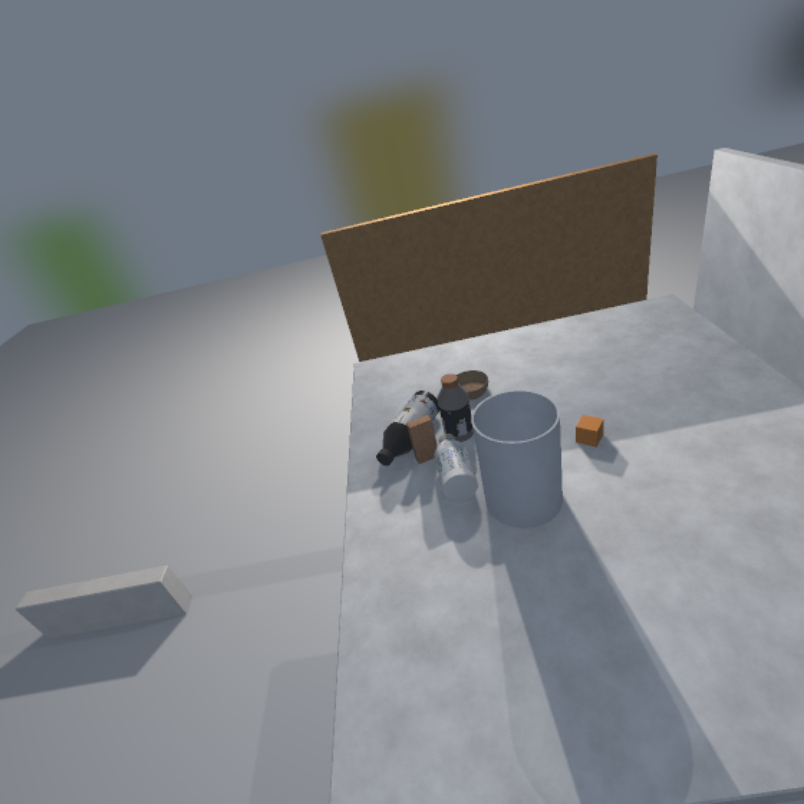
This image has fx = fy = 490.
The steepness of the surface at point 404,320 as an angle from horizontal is 90 deg.
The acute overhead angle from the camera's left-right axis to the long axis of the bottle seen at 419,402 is 61 deg.
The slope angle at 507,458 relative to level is 90 deg.
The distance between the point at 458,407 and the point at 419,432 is 9 cm.
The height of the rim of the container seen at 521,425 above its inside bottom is 16 cm.
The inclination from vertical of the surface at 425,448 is 0 deg.
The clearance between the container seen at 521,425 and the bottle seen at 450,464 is 1 cm.
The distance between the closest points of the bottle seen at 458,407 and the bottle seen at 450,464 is 2 cm.
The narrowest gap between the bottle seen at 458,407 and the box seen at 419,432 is 4 cm.
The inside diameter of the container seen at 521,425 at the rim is 11 cm.
